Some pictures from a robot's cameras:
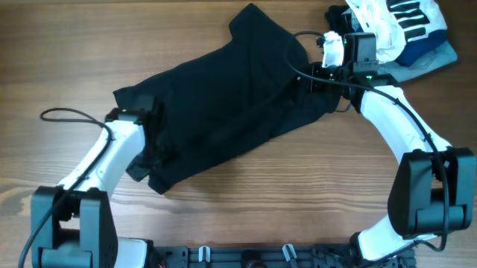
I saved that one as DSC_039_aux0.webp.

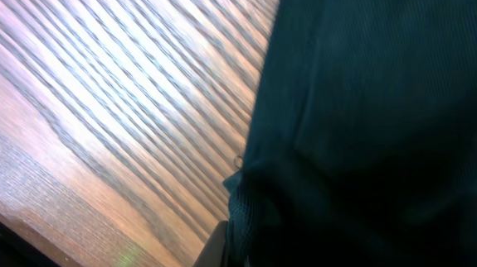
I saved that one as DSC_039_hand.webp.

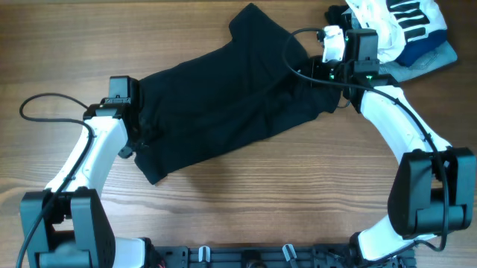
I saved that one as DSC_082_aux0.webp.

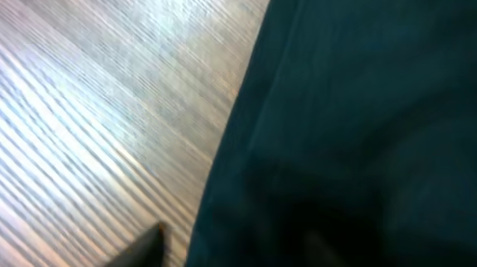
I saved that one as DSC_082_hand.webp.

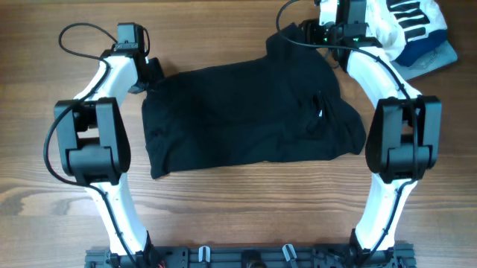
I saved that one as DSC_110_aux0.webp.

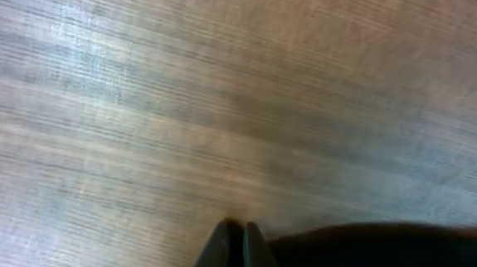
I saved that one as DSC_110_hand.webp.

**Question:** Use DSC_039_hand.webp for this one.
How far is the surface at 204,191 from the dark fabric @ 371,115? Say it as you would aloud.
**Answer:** nine centimetres

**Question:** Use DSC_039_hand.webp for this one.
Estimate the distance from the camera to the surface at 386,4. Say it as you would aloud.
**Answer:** nine centimetres

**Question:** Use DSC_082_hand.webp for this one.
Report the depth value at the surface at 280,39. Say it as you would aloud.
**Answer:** thirteen centimetres

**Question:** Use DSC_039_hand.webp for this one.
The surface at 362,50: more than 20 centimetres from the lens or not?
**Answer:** no

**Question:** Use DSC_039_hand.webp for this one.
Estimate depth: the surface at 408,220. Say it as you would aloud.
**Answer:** eleven centimetres

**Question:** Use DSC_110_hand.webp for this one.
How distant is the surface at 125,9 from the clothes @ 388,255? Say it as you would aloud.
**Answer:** thirteen centimetres

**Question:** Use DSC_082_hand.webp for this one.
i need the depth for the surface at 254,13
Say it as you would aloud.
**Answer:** thirteen centimetres

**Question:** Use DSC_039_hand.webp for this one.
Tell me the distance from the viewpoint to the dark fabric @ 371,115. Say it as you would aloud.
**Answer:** ten centimetres

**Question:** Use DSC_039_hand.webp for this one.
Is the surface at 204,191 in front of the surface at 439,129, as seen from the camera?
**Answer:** no

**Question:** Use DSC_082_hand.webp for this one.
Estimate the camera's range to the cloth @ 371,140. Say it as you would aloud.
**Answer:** fourteen centimetres

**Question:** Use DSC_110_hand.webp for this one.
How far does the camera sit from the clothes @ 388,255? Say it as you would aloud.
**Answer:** eleven centimetres

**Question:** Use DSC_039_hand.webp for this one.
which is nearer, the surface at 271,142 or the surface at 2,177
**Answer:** the surface at 271,142

